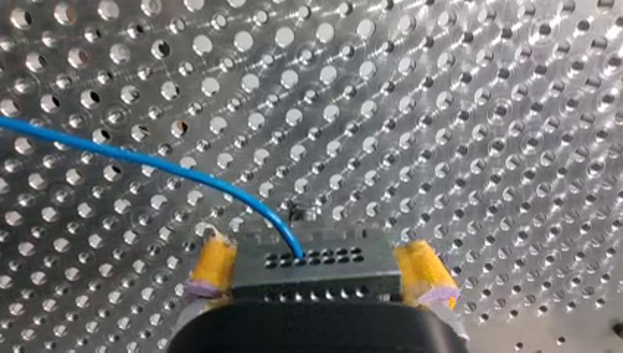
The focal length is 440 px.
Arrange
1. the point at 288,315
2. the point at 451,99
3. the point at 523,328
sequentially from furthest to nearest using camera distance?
the point at 523,328
the point at 451,99
the point at 288,315

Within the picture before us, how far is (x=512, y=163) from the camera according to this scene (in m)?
0.253

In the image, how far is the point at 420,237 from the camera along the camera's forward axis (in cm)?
26.7

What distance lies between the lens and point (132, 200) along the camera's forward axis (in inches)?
9.68

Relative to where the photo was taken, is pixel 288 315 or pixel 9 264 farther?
pixel 9 264

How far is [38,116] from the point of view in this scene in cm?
22.5

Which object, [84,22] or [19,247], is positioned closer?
[84,22]

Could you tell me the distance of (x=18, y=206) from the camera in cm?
24.3

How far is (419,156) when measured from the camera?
24.6 cm

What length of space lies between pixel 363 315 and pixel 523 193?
8.19 inches

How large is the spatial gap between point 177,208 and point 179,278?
1.88 inches

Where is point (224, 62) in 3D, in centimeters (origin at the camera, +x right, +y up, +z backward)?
(-4.4, 6.3, -22.0)

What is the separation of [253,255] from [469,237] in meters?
0.192

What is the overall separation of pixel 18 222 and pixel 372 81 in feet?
0.685

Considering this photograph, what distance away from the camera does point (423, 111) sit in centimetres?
23.7

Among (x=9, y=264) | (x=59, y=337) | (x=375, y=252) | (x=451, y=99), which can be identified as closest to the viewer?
(x=375, y=252)

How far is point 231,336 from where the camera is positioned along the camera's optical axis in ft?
0.278

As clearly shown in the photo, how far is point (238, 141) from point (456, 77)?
0.392ft

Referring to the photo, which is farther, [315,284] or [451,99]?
[451,99]

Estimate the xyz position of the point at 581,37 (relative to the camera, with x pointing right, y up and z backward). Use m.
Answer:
(0.137, 0.077, -0.227)

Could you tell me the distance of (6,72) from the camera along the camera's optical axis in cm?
21.5

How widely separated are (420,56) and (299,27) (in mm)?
63

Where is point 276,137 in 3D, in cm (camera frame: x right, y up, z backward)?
(-2.0, 2.8, -23.8)
